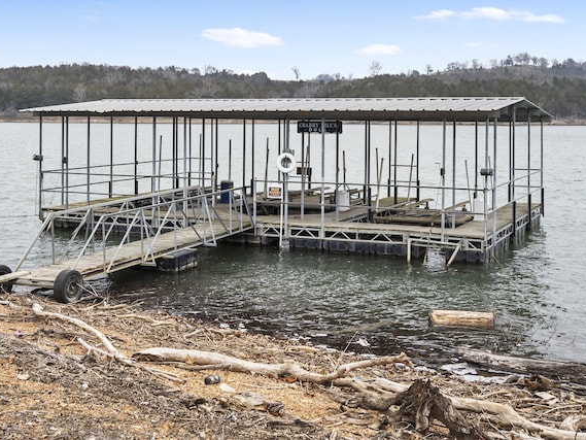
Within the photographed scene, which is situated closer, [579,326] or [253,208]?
[579,326]

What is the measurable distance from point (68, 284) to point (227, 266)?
518 centimetres

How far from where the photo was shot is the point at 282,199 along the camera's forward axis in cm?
2037

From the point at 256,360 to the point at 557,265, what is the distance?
36.4 ft

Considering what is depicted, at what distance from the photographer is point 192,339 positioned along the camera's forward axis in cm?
1116

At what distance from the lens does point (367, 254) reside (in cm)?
1941

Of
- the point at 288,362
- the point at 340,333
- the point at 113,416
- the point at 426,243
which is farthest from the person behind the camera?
the point at 426,243

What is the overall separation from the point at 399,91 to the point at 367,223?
190 feet

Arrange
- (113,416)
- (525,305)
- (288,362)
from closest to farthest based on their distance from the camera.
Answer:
(113,416)
(288,362)
(525,305)

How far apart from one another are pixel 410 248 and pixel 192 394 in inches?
444

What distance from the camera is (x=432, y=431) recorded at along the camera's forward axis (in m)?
7.45

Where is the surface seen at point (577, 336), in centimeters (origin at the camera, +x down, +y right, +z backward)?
(172, 421, -1304)

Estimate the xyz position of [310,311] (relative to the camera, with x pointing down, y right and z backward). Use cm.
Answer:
(148, 28, -1421)

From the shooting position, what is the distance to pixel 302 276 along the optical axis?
1724cm

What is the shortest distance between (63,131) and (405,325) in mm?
12091

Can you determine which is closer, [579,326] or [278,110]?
[579,326]

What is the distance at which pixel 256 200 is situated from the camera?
831 inches

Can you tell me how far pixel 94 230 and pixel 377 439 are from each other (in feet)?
28.5

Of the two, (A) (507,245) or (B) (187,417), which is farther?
(A) (507,245)

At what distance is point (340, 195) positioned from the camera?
70.8ft

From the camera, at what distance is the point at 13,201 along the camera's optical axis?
32.8m

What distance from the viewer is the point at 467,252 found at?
18.4 m

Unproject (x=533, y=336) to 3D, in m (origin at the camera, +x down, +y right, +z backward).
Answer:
(1.72, 3.55, -12.97)
